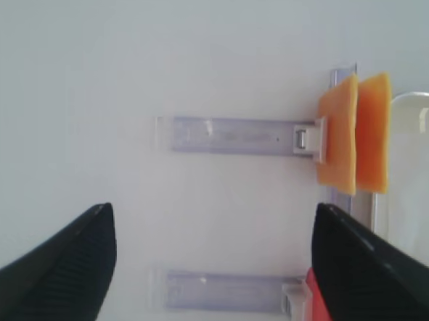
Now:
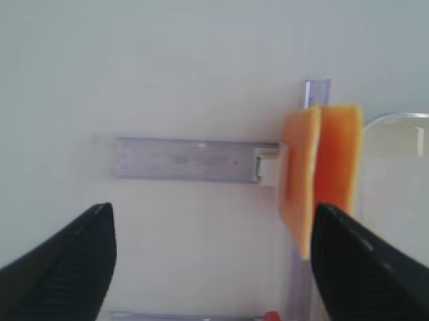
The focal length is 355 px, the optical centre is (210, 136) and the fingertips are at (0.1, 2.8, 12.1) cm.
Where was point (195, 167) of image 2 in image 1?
[243, 143]
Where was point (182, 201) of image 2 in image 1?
[231, 172]
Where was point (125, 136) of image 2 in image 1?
[180, 116]
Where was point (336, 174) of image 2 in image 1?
[371, 134]
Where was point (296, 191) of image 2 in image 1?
[338, 153]
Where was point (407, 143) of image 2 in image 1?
[413, 122]
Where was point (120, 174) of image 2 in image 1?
[176, 148]
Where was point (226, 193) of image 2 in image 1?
[269, 166]
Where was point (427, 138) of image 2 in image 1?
[428, 117]
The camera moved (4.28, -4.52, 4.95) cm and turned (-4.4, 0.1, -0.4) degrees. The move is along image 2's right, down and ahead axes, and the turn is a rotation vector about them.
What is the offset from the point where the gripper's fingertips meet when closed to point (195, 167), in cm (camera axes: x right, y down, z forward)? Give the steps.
Same point in image 1: (243, 143)
Lens distortion: small
With the camera's turn undone = (243, 143) rotated by (4.4, -0.1, 0.4) degrees = (242, 116)
Parallax in y = 116 − 167 = -51 px
Pixels from centre = 116 − 136 = -20 px
Depth = (focal length × move down − pixels from centre × move ahead) / parallax = (355 × (-4.52) − (-20) × 4.95) / (-51) = (-1604.6 − (-99)) / (-51) = -1505.6 / (-51) = 29.5 cm
Right of the camera = (x − centre x) × depth / focal length = (195 − 210) × 29.5 / 355 = -1.2 cm
Down from the camera = (y − centre y) × depth / focal length = (167 − 136) × 29.5 / 355 = 2.6 cm
From the fingertips = (right, down, depth) − fingertips = (-1.2, 2.6, 29.5) − (0.1, 2.8, 12.1) = (-1.3, -0.2, 17.4) cm
Between the fingers? no
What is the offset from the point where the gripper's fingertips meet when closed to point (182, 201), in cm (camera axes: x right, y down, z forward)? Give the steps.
Same point in image 1: (231, 172)
Lens distortion: small
With the camera's turn undone = (231, 172) rotated by (4.4, -0.1, 0.4) degrees = (230, 145)
Parallax in y = 145 − 201 = -56 px
Pixels from centre = 145 − 136 = 9 px
Depth = (focal length × move down − pixels from centre × move ahead) / parallax = (355 × (-4.52) − 9 × 4.95) / (-56) = (-1604.6 − 44.55) / (-56) = -1649.15 / (-56) = 29.4 cm
Right of the camera = (x − centre x) × depth / focal length = (182 − 210) × 29.4 / 355 = -2.3 cm
Down from the camera = (y − centre y) × depth / focal length = (201 − 136) × 29.4 / 355 = 5.4 cm
From the fingertips = (right, down, depth) − fingertips = (-2.3, 5.4, 29.4) − (0.1, 2.8, 12.1) = (-2.4, 2.6, 17.3) cm
Between the fingers? no
